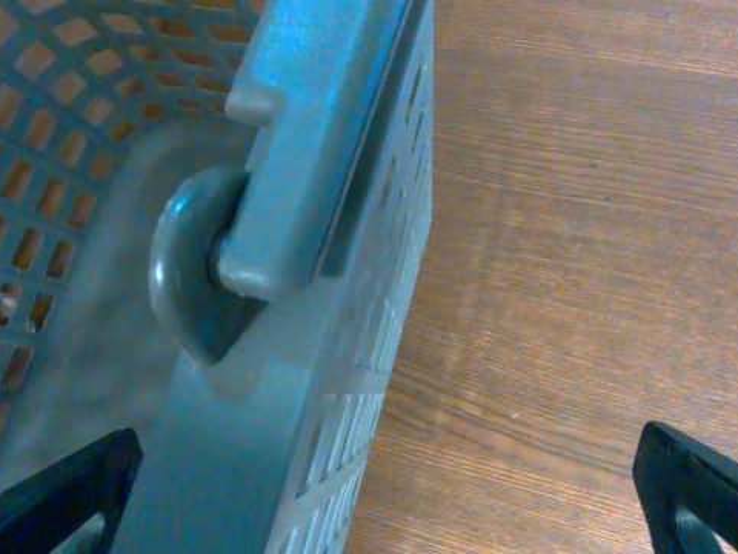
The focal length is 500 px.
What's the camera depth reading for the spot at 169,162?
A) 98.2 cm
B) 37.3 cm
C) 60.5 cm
B
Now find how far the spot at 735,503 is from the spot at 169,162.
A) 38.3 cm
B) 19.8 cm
A
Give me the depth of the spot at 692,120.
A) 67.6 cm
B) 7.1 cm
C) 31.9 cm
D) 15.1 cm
C
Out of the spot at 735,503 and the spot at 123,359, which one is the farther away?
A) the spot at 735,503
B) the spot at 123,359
B
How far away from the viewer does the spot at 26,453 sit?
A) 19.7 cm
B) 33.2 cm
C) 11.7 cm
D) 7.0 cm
B
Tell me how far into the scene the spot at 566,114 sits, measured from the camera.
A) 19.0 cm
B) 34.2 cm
B
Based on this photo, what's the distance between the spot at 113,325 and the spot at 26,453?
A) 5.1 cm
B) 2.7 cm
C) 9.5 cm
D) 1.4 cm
C
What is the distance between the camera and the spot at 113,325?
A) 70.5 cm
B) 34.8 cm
B
